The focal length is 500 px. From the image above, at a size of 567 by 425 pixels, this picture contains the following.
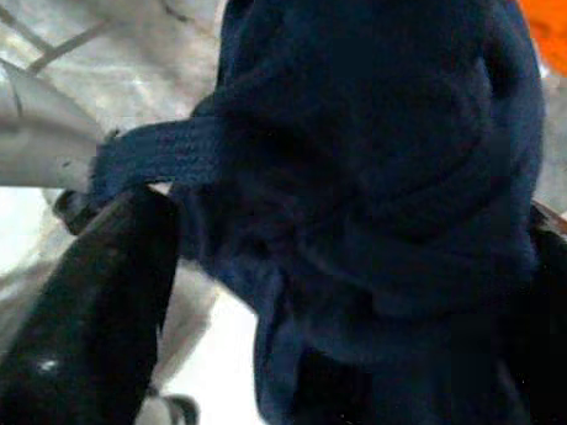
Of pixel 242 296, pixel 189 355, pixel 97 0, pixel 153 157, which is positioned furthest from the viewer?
pixel 97 0

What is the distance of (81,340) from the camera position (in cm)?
6.1

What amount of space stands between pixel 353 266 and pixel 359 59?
30 mm

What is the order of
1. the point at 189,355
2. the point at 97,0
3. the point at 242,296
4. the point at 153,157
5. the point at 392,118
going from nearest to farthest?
the point at 392,118
the point at 153,157
the point at 242,296
the point at 189,355
the point at 97,0

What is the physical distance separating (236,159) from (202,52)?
952mm

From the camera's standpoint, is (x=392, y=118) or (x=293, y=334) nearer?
(x=392, y=118)

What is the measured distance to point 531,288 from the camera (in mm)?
74

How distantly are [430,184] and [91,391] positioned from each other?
0.051m

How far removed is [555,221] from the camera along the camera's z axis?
75mm

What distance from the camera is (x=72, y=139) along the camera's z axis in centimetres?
42.9

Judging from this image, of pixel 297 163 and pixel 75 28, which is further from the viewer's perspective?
pixel 75 28

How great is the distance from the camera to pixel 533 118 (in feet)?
0.244

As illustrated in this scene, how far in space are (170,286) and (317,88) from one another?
0.045 m

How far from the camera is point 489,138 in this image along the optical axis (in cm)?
7.0

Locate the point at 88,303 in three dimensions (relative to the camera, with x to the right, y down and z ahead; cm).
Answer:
(-2.5, 1.1, 6.4)

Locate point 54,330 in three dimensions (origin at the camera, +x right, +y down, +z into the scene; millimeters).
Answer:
(-27, 14, 60)

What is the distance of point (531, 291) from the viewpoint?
7.4cm

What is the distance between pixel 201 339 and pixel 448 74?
0.794m

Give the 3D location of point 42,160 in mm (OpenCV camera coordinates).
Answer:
(-194, -42, 406)

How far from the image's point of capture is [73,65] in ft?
3.064

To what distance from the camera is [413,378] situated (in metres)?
0.080

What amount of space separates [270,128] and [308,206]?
1.4 centimetres

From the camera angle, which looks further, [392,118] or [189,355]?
[189,355]
